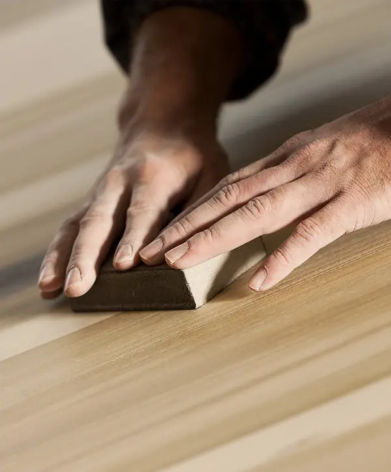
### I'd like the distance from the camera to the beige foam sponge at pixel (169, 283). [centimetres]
Somewhere near 57 cm.

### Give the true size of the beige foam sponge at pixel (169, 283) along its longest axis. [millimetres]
I make the beige foam sponge at pixel (169, 283) about 115 mm.

